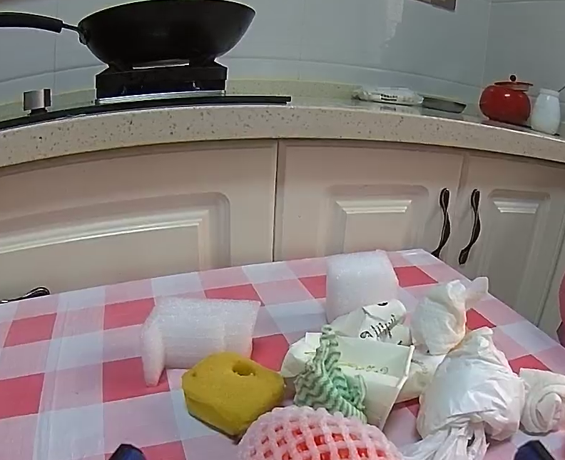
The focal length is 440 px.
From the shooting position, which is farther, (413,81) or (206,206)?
(413,81)

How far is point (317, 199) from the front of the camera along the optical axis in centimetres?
58.6

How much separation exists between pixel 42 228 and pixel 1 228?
0.179ft

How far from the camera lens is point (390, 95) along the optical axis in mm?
1057

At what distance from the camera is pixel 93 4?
87.9 cm

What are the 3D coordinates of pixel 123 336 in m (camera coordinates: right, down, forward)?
(-0.156, 0.097, 0.398)

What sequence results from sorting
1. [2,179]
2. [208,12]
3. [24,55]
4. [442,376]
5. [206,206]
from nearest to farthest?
1. [442,376]
2. [2,179]
3. [206,206]
4. [208,12]
5. [24,55]

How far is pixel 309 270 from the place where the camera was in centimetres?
55.2

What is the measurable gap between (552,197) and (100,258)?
76.5 centimetres

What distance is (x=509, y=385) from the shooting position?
25.6cm

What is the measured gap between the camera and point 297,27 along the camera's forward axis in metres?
1.054

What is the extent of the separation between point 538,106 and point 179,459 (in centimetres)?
103.4

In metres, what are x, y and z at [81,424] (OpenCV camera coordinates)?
(-0.155, 0.136, 0.282)

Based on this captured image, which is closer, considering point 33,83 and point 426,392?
point 426,392

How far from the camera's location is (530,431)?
27.3 cm

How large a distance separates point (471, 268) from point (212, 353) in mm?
540

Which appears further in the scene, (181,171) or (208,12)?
(208,12)

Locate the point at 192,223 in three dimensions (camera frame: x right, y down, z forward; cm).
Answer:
(-11.2, -1.0, 54.0)

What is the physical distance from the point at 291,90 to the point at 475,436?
0.987m

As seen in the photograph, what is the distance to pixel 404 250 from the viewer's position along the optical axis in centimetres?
65.4

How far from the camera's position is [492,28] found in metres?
1.176

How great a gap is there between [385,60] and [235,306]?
3.333 feet

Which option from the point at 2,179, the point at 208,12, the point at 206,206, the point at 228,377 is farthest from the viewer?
the point at 208,12
